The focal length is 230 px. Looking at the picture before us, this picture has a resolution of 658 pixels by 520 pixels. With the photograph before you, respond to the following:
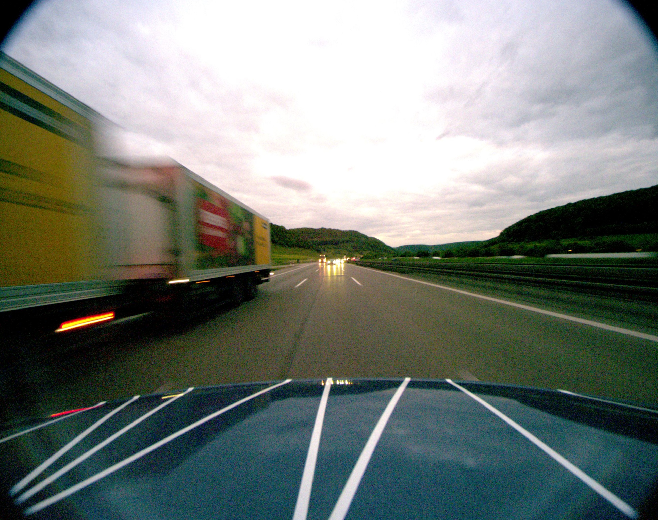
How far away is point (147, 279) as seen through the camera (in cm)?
504

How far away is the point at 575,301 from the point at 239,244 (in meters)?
11.5

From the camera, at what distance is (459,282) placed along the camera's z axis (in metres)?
13.6

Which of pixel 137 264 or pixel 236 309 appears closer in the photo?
pixel 137 264

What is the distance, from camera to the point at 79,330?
312cm

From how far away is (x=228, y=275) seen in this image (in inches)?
282

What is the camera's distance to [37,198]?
2.56m

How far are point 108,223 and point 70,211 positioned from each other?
1.57 ft

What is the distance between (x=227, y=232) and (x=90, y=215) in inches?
162

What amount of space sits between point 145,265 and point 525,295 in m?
12.3

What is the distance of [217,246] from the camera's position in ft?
21.4

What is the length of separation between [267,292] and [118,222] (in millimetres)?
9156

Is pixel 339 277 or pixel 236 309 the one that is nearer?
pixel 236 309

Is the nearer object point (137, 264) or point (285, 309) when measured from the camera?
point (137, 264)

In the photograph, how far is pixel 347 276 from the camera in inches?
825

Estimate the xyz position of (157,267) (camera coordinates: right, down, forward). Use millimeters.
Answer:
(-3758, 114, 5023)

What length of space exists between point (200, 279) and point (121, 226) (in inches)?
90.2

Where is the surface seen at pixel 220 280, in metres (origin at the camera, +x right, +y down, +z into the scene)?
(-3.16, 0.51, 6.66)

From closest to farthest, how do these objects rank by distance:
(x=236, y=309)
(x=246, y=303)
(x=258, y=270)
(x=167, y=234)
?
(x=167, y=234) < (x=236, y=309) < (x=246, y=303) < (x=258, y=270)

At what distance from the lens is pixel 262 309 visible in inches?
323

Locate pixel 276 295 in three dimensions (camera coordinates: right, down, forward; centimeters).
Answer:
(-265, 159, 1125)

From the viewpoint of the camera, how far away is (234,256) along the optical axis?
7727 millimetres

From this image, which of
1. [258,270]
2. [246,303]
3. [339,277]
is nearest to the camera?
[246,303]
